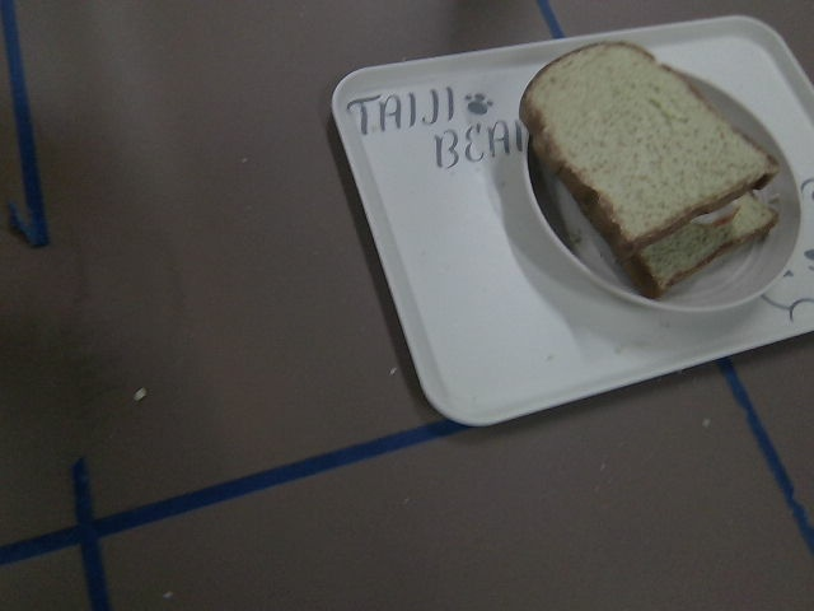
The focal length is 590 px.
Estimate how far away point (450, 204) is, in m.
0.400
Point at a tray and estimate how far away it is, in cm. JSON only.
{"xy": [513, 336], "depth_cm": 37.4}
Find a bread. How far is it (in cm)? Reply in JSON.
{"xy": [645, 155], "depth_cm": 37.6}
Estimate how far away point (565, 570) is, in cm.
33.5
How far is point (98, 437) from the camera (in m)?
0.328
